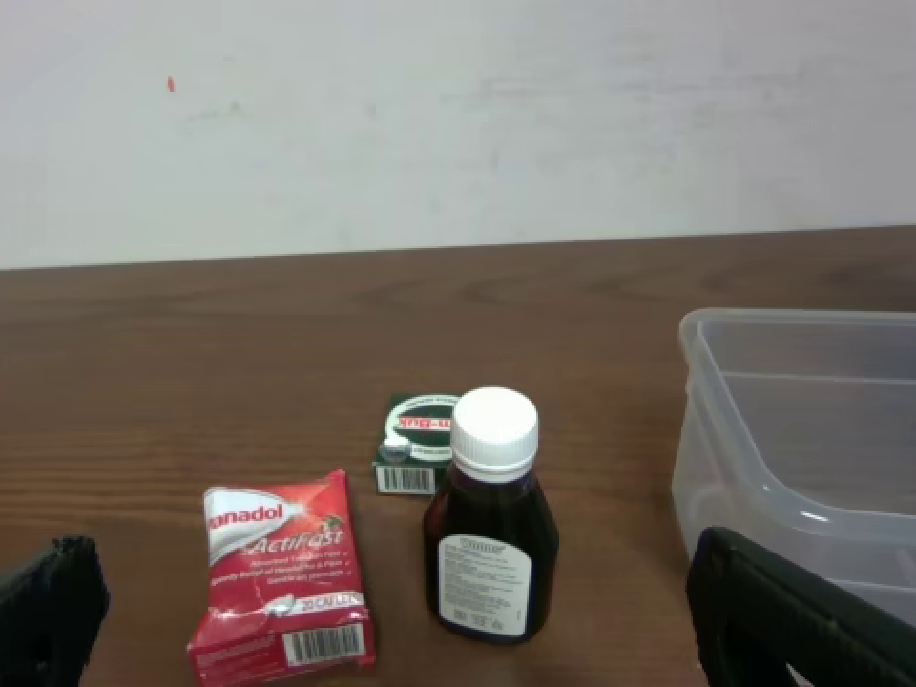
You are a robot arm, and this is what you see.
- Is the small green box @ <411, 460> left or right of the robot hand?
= right
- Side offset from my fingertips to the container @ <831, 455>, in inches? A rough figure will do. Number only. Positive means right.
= 9
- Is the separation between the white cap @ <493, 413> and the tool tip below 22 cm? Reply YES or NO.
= YES.
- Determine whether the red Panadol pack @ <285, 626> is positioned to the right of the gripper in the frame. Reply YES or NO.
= NO.
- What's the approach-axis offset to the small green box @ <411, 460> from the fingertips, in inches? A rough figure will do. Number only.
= 8
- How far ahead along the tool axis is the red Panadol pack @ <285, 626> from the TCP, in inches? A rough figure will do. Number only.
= 4
